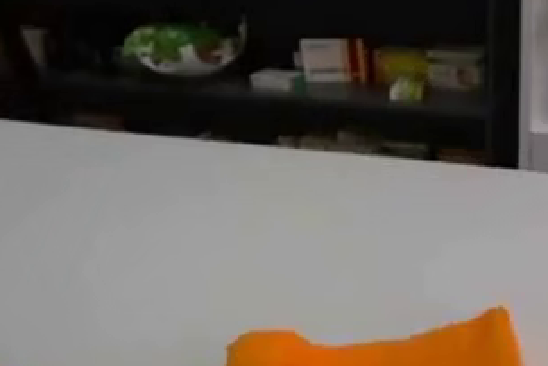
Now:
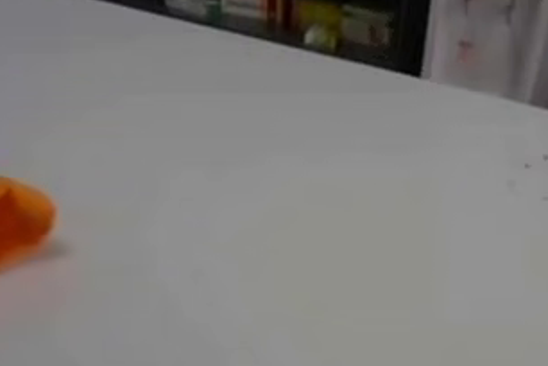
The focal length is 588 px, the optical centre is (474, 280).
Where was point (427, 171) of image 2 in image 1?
out of view
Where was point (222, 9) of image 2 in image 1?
[306, 80]
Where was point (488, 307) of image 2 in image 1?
out of view
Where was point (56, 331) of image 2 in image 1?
out of view
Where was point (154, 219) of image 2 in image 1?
out of view
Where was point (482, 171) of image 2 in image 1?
out of view
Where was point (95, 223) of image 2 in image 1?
out of view
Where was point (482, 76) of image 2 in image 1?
out of view
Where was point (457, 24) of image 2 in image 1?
out of view
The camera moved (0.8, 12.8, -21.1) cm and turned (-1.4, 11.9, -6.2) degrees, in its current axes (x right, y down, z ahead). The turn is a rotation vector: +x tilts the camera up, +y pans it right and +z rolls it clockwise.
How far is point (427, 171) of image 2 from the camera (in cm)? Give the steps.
Same point in image 1: out of view, so can't triangulate
Estimated depth ≈ 47.9 cm
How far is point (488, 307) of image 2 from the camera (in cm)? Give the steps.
Same point in image 1: out of view, so can't triangulate
Estimated depth ≈ 35.5 cm
